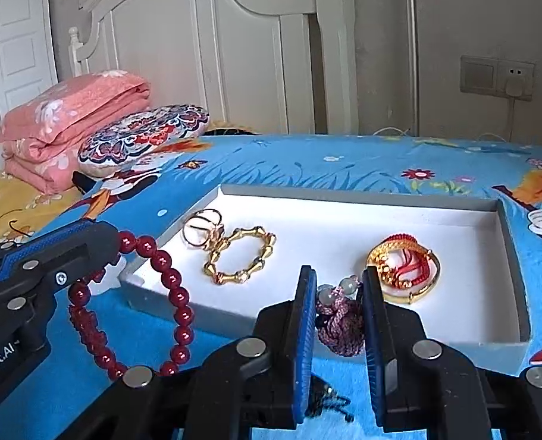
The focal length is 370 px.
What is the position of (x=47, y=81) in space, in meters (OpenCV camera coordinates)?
(-1.460, -0.811, 1.898)

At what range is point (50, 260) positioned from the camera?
125 mm

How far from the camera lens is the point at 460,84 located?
72.8cm

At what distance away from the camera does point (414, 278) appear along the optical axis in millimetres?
262

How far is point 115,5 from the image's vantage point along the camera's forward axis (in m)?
1.240

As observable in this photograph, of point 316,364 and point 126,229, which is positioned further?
point 126,229

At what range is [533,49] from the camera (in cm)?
58.4

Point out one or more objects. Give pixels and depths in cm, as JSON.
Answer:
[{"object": "grey-rimmed tray", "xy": [514, 266], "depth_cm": 21.9}]

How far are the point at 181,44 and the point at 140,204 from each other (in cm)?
87.5

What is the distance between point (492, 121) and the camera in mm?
721

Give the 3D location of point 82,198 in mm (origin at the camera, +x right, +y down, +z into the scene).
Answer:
(-291, -26, 511)

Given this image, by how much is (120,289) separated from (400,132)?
77.2 cm

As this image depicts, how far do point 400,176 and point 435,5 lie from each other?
0.540 meters

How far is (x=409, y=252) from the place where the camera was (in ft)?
0.946

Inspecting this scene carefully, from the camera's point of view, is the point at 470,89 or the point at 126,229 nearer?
the point at 126,229

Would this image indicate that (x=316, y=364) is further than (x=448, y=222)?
No

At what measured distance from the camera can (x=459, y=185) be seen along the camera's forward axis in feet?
1.280

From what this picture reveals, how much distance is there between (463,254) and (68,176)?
1133 millimetres
